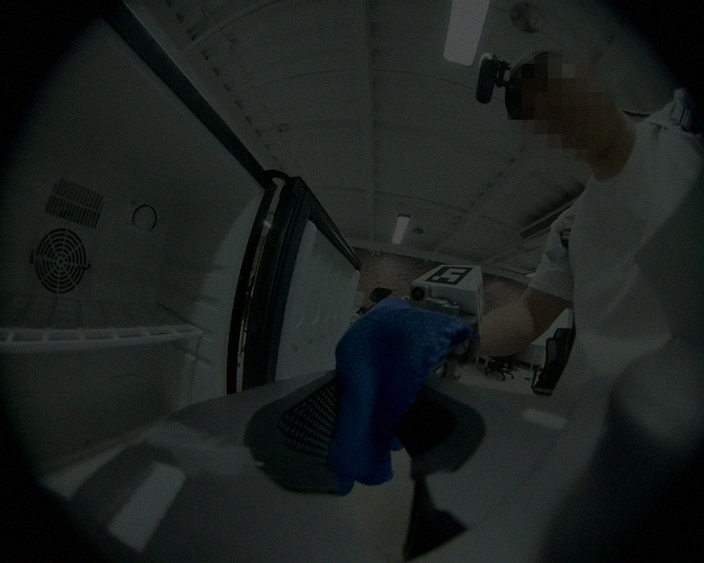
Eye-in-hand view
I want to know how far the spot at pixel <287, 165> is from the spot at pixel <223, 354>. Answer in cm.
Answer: 294 centimetres
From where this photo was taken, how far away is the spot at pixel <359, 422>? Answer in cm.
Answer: 8 centimetres
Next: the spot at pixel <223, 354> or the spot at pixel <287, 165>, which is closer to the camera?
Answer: the spot at pixel <223, 354>
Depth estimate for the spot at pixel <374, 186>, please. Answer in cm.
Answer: 241 centimetres
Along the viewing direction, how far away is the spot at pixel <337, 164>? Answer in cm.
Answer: 205 centimetres
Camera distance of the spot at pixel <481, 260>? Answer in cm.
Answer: 361 centimetres
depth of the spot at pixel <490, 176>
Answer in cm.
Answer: 158 centimetres
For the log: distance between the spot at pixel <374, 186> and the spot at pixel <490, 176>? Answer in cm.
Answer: 167 centimetres
